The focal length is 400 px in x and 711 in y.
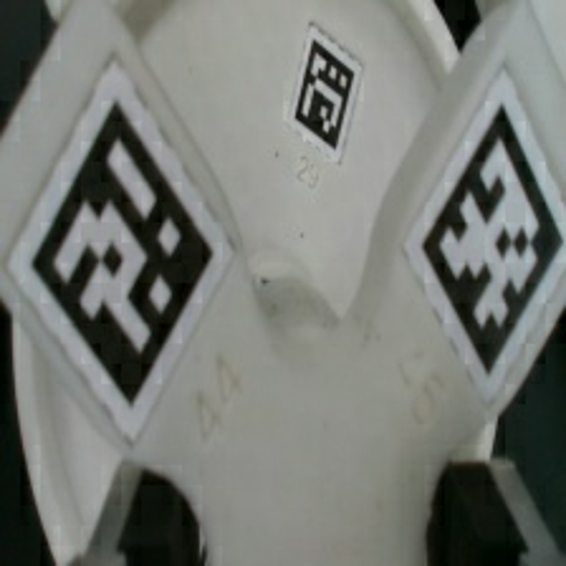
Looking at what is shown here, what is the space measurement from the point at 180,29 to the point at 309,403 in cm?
13.3

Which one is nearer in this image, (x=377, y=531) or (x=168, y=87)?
(x=377, y=531)

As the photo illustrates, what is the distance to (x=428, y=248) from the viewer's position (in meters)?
0.059

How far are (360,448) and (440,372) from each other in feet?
0.046

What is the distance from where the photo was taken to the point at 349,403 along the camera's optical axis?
0.061m

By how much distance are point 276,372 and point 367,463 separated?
0.055 ft

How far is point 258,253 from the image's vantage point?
174 mm

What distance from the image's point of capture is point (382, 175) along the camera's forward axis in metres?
0.176

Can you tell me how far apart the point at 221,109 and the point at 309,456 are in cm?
12.5

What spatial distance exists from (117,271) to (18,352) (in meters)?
0.126

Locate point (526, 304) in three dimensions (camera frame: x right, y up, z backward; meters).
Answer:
(0.037, -0.002, -0.063)

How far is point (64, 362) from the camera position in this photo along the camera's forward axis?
0.056 meters

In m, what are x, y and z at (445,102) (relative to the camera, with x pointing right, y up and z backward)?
(0.025, 0.015, -0.062)

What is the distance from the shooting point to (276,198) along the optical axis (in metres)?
0.174

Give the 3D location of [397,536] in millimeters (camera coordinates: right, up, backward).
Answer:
(18, -24, -65)

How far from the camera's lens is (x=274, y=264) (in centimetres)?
17.4

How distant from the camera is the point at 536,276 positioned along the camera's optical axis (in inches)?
2.46

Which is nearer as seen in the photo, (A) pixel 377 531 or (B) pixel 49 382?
(A) pixel 377 531

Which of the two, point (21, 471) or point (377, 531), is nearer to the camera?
point (377, 531)

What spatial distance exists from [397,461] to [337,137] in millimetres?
122

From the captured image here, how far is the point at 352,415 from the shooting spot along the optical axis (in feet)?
0.202
